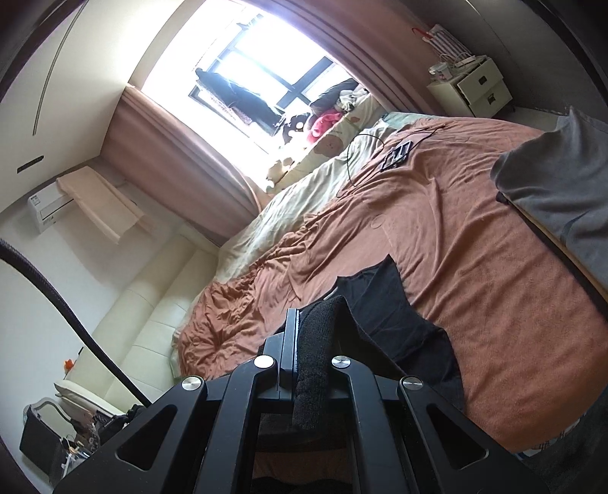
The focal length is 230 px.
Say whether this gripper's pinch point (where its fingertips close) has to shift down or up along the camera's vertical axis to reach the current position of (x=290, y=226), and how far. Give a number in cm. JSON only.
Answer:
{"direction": "up", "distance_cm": 20.6}

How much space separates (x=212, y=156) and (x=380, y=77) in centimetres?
124.6

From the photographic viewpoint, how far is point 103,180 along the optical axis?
1.501 metres

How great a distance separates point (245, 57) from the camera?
1.883m

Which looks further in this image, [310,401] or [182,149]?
[182,149]

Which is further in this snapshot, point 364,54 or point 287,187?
point 287,187

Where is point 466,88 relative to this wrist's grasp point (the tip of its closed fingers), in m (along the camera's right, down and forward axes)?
(0.823, -0.890, 0.645)

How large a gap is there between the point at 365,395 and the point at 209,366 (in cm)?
107.4

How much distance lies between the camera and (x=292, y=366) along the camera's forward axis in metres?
0.087

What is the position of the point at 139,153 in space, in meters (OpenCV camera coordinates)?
(-1.408, -0.903, 1.597)

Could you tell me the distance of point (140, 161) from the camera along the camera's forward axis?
64.68 inches

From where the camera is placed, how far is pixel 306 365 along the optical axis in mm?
89

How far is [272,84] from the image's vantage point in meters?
2.063

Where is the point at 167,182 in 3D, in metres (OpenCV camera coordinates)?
(-1.127, -0.631, 1.735)

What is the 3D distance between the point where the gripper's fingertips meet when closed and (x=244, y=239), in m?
1.588

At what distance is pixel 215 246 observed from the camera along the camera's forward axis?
2.014 metres

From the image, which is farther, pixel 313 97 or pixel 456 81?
pixel 313 97

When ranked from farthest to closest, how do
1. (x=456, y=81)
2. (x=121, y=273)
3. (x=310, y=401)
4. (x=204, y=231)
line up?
(x=204, y=231) > (x=121, y=273) > (x=456, y=81) > (x=310, y=401)

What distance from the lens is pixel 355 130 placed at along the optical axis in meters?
1.470

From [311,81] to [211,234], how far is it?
183.0 cm

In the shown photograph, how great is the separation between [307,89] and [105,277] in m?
2.507

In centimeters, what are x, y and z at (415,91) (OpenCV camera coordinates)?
(70.2, -104.7, 112.8)

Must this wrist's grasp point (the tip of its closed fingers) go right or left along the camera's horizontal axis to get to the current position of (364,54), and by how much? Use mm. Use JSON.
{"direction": "right", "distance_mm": 382}

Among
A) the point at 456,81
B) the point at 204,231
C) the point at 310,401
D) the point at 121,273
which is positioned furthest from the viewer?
the point at 204,231

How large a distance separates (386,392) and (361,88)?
189.6 cm

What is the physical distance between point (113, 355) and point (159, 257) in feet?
2.903

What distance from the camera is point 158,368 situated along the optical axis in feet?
3.432
